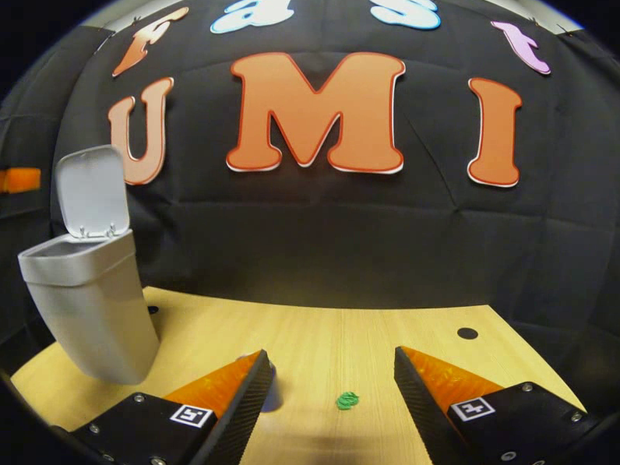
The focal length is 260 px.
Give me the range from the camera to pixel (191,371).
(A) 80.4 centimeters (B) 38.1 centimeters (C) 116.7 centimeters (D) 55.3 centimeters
B
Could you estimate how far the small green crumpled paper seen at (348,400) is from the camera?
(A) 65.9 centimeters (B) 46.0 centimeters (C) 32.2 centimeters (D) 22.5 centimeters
C
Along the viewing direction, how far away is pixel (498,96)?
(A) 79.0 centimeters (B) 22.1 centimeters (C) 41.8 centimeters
C
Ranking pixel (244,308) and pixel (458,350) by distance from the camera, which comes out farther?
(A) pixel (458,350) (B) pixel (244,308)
B
